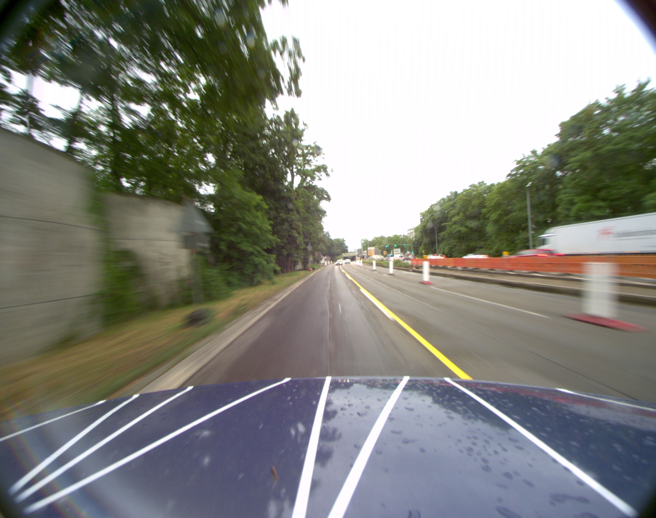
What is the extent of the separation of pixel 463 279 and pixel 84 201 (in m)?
17.9

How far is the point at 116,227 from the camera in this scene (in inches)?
281

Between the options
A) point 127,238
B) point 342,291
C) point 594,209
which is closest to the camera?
point 127,238

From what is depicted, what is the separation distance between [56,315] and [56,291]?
450 millimetres

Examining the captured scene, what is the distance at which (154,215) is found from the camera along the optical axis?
8016mm

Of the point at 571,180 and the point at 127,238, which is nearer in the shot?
the point at 127,238

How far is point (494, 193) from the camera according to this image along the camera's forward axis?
129 feet

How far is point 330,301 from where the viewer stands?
354 inches

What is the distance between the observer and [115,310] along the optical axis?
6.05 metres

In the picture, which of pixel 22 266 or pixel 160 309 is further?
pixel 160 309

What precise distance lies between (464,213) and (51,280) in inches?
2117

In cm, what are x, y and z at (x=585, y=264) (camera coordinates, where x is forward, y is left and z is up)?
(1204, -1339, -16)

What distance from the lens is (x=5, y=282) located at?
3.80 meters

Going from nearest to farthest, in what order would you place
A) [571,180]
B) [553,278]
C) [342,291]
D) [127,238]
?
1. [127,238]
2. [342,291]
3. [553,278]
4. [571,180]

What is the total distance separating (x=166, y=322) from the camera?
6509 millimetres

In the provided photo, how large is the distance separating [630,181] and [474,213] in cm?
2725

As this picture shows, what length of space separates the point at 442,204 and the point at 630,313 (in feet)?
219

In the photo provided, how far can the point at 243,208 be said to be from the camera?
490 inches

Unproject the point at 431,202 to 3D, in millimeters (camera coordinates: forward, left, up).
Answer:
(64107, -28489, 16260)

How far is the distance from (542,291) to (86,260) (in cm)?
1518

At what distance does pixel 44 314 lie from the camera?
168 inches

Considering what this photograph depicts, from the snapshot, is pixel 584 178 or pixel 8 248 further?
pixel 584 178

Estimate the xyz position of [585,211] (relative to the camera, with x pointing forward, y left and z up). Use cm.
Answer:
(2318, -2575, 505)
